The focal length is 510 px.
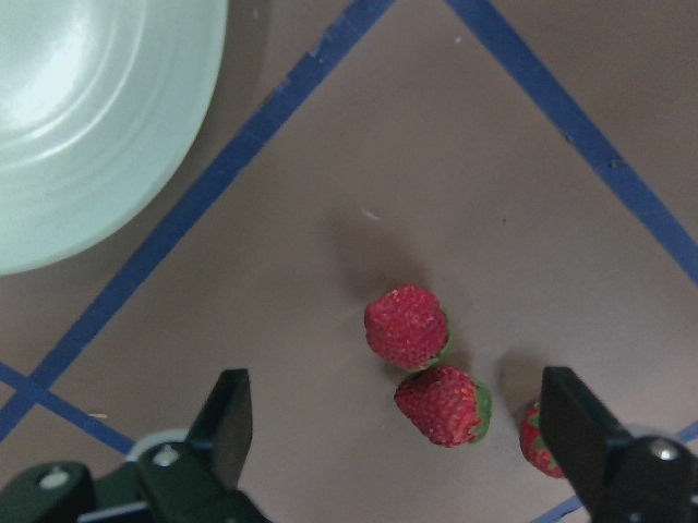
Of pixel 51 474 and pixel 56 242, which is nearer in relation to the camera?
pixel 51 474

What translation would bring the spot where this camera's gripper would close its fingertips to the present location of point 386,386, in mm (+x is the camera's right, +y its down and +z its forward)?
(1, 17, 67)

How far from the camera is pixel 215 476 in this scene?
9.3cm

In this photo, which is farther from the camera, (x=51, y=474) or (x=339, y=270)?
(x=339, y=270)

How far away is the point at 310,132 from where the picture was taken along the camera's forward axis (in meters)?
0.176

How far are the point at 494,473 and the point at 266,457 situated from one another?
0.367 ft

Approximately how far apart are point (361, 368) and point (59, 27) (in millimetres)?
165

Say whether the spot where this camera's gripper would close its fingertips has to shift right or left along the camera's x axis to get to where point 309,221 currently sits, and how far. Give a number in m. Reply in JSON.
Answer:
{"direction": "left", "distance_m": 0.030}

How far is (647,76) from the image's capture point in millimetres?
169

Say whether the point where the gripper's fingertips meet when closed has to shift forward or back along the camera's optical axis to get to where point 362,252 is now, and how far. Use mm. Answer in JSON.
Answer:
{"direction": "forward", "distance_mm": 38}

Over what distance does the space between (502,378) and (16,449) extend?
23.0 centimetres

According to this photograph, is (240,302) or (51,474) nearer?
(51,474)

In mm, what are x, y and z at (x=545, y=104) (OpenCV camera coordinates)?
(64, -53, 173)

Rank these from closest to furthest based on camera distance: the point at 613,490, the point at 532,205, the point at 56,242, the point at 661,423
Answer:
the point at 613,490 < the point at 56,242 < the point at 532,205 < the point at 661,423

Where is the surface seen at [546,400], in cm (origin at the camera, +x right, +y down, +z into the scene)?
(5.2, 3.9, 14.1)

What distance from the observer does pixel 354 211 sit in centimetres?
19.0

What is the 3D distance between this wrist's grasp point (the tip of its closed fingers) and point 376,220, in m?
0.063

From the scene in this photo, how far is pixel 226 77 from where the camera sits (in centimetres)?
16.8

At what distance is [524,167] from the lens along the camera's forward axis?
183 mm

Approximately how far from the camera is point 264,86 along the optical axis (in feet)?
0.556

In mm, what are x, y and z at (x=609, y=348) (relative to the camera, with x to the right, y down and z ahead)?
(107, 38, 218)

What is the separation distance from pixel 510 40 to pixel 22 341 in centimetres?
22.3

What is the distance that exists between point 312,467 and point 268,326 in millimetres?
84

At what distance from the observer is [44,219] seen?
0.170 meters

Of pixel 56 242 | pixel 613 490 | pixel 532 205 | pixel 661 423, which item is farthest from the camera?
pixel 661 423

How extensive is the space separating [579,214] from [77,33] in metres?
0.180

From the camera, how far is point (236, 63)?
166 millimetres
